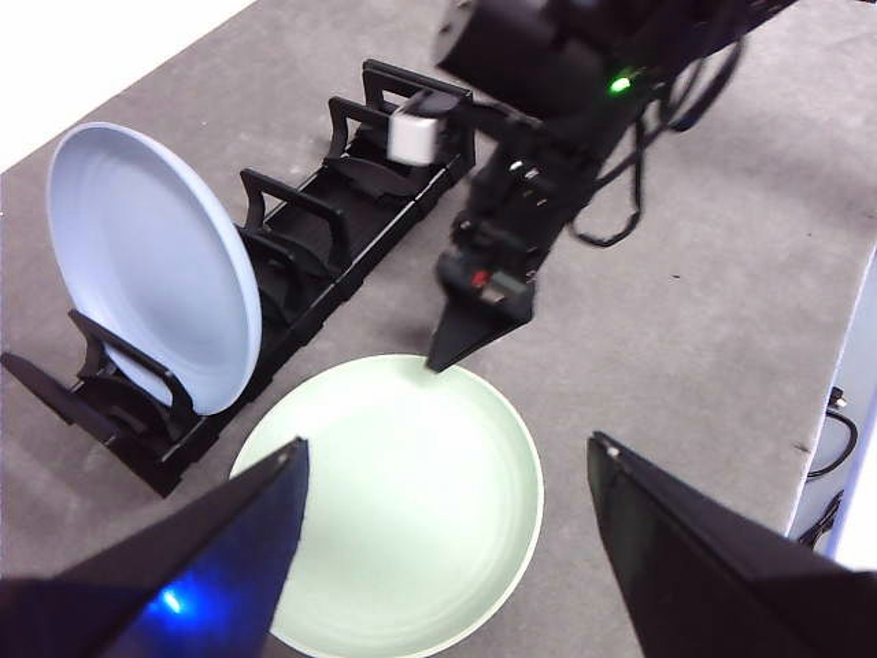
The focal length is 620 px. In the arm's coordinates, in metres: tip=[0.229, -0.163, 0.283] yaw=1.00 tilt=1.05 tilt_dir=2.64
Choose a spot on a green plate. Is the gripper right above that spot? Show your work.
Green plate: pixel (413, 509)
Where the gripper would land: below the image
Error right in the image ~ -0.053 m
Error up in the image ~ 0.104 m
Image right, in the arm's axes = (cos(yaw), sin(yaw)) = (cos(1.00), sin(1.00)) = (0.540, 0.841)
Image up, in the arm's axes = (-sin(yaw), cos(yaw)) = (-0.841, 0.540)
Move = error right * image right + error up * image up = -0.053 * (0.540, 0.841) + 0.104 * (-0.841, 0.540) = (-0.116, 0.012) m
Target = tip + move = (0.229, -0.163) + (-0.116, 0.012) = (0.113, -0.151) m
Distance to move = sqrt((-0.116)**2 + 0.012**2) = 0.117 m
Lined up (within 0.02 m)? 0.117 >= 0.02, so no
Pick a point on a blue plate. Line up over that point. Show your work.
Blue plate: pixel (152, 262)
Where the gripper would land: below the image
Error right in the image ~ -0.225 m
Error up in the image ~ 0.247 m
Image right, in the arm's axes = (cos(yaw), sin(yaw)) = (cos(1.00), sin(1.00)) = (0.540, 0.841)
Image up, in the arm's axes = (-sin(yaw), cos(yaw)) = (-0.841, 0.540)
Move = error right * image right + error up * image up = -0.225 * (0.540, 0.841) + 0.247 * (-0.841, 0.540) = (-0.329, -0.056) m
Target = tip + move = (0.229, -0.163) + (-0.329, -0.056) = (-0.100, -0.219) m
Distance to move = sqrt((-0.329)**2 + (-0.056)**2) = 0.334 m
Lined up to begin with (within 0.02 m)? 0.334 >= 0.02, so no
